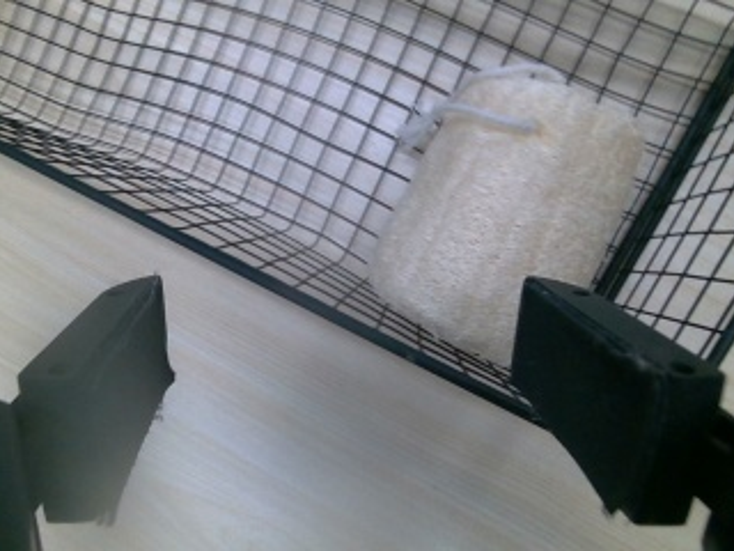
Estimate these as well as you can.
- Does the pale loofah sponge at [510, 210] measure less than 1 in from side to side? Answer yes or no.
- No
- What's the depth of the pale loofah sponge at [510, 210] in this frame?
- About 0.135 m
